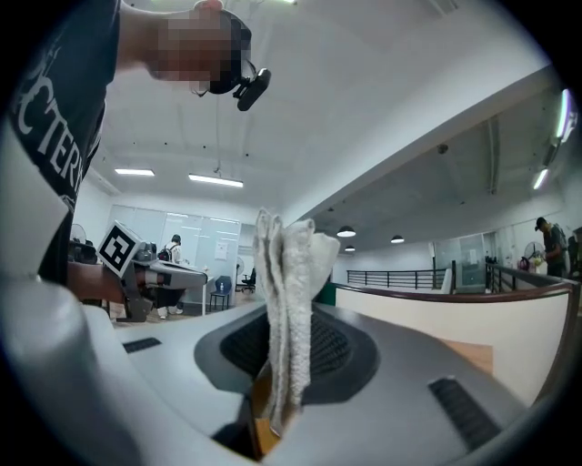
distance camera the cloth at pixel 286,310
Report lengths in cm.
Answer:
approximately 8.5 cm
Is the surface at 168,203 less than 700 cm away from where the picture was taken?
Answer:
yes
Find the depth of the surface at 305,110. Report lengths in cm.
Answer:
approximately 201.1 cm
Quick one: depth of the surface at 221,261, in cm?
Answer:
approximately 344.1 cm
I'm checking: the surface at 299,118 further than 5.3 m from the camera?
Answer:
no
